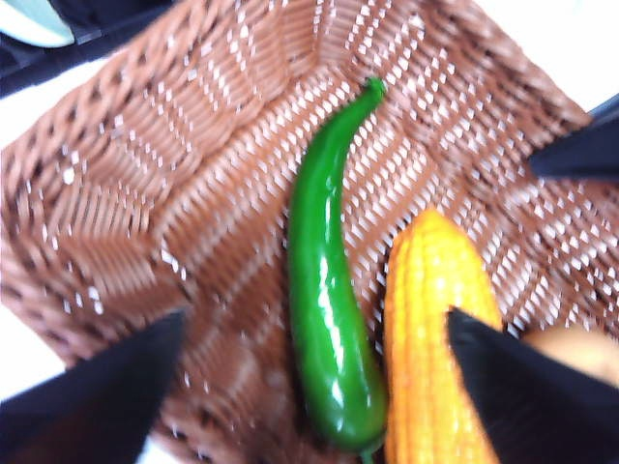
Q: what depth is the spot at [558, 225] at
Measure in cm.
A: 23.7 centimetres
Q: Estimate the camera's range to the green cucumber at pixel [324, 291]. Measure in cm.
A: 19.9 centimetres
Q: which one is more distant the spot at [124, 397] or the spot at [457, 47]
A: The spot at [457, 47]
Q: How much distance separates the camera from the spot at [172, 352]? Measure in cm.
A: 10.0 centimetres
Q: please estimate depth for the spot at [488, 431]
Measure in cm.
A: 8.4 centimetres
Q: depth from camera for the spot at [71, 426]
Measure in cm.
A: 6.1 centimetres
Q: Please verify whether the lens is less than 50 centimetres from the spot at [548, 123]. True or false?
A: True
